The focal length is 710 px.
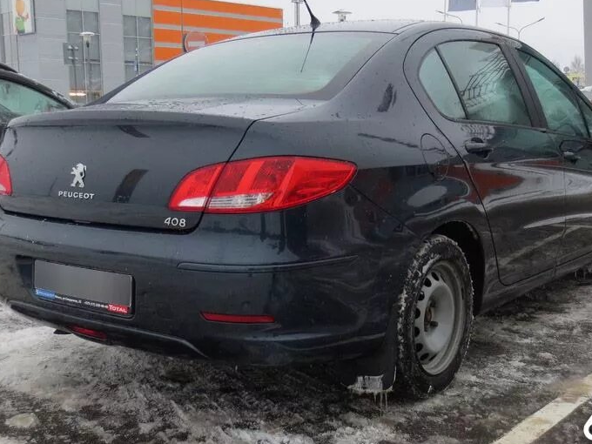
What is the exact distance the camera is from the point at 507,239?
10.7 feet

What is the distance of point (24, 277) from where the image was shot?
2723mm

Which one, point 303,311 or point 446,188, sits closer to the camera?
point 303,311

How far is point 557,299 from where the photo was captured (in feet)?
14.5

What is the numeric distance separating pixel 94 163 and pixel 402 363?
134 centimetres

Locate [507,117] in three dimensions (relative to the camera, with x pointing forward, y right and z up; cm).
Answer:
(343, 103, 51)

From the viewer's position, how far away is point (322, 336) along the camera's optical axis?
2350 mm

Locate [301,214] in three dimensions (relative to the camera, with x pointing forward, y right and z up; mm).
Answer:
(2245, 18, 24)

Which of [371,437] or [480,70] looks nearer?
[371,437]

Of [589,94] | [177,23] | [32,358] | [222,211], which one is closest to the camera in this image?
[222,211]

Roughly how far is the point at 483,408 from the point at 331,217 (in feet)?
3.52

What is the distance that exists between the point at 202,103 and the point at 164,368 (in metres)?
1.27

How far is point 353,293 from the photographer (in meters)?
2.39

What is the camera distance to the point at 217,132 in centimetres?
234

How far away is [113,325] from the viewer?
2.48 m

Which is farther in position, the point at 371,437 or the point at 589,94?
the point at 589,94

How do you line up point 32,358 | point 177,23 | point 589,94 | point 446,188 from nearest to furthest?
point 446,188, point 32,358, point 589,94, point 177,23

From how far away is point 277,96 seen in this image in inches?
107

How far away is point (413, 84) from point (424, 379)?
1170mm

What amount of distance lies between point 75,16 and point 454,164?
4765cm

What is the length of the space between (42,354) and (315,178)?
187 cm

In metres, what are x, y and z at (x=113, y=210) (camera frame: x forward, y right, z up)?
(2.46, -0.63, 0.04)

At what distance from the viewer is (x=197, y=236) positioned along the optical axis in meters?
2.29
